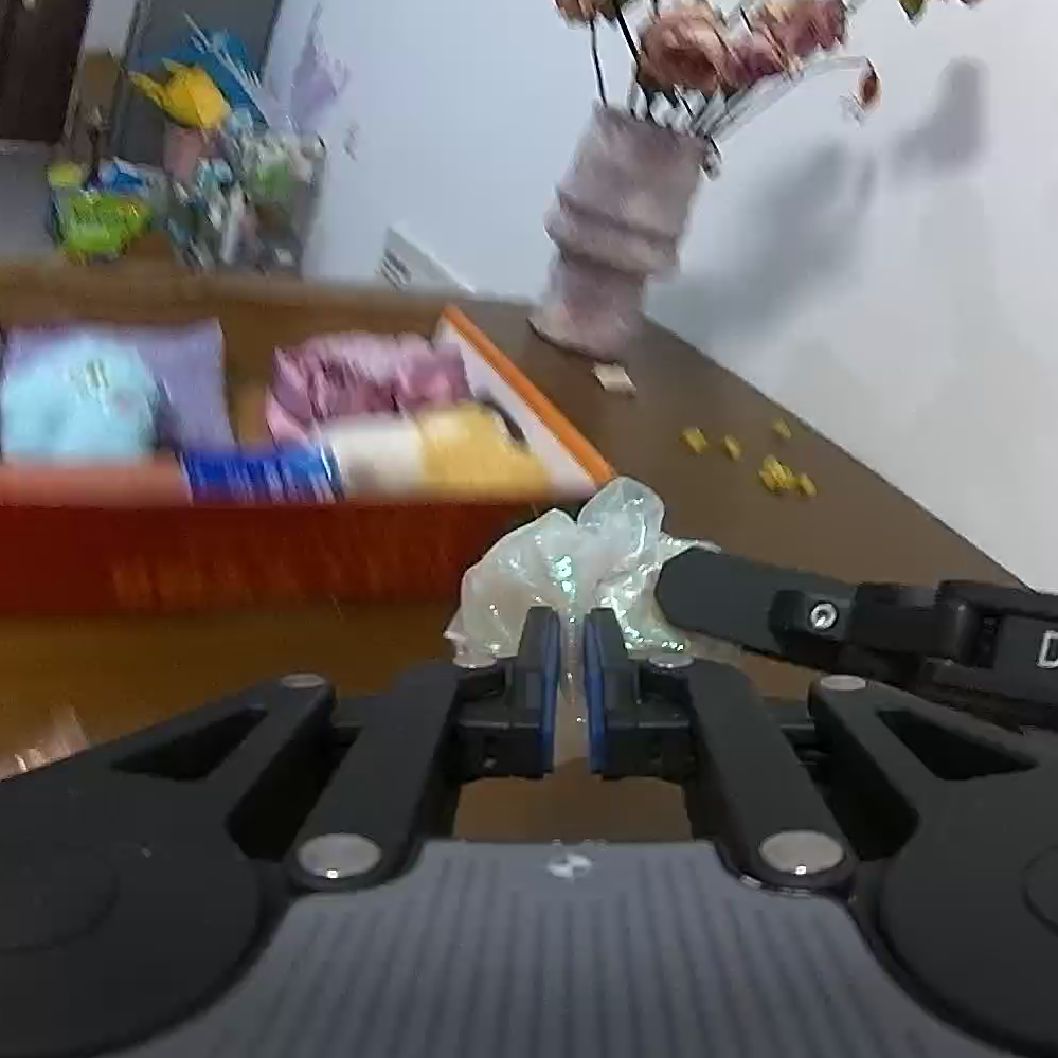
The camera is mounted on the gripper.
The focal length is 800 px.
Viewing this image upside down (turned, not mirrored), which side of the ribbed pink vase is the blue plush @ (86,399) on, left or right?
Right.
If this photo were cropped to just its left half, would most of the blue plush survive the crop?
Yes.
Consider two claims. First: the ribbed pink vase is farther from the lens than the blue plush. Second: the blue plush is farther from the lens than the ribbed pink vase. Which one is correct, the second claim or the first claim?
The first claim.
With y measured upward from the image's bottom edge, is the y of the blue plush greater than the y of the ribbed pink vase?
No.
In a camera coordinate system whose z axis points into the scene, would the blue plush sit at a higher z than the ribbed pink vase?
No.
